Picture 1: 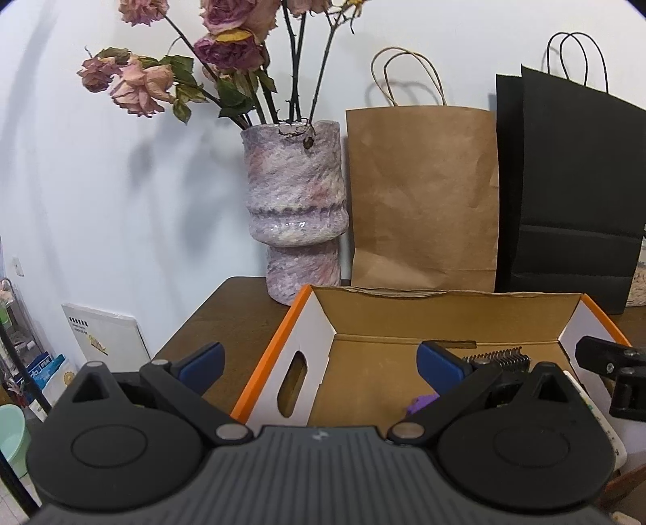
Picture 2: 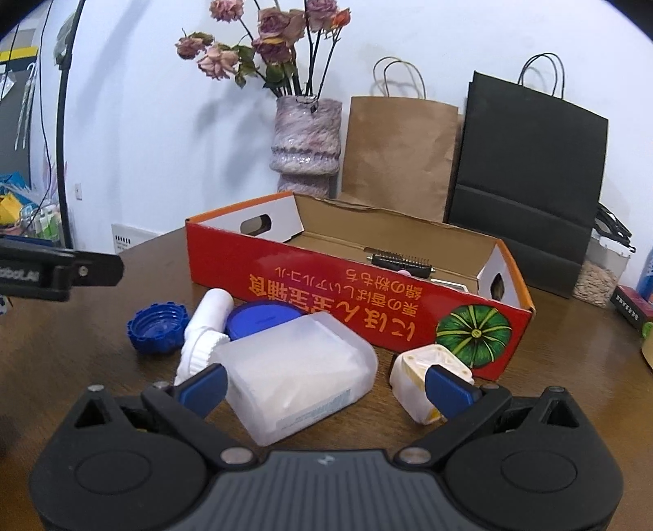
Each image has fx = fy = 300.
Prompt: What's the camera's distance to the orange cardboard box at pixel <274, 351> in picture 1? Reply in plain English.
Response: 22.0 cm, roughly.

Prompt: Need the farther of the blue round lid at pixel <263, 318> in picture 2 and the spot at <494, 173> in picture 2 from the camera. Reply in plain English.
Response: Looks like the spot at <494, 173> in picture 2.

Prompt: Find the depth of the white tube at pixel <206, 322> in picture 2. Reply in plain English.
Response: Estimated at 21.3 cm.

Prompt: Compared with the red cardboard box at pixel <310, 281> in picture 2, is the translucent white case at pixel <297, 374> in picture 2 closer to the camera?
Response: yep

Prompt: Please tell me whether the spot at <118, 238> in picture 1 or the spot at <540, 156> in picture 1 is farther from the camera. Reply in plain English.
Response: The spot at <118, 238> in picture 1, by depth.

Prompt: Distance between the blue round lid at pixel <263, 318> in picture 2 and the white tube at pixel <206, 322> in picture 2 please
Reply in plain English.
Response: About 5.0 cm.

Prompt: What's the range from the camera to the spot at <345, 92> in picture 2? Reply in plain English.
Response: The camera is 52.2 cm from the spot at <345, 92> in picture 2.

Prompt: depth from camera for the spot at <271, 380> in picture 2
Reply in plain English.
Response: Around 15.9 cm.

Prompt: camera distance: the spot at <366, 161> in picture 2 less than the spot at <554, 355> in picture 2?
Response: nope

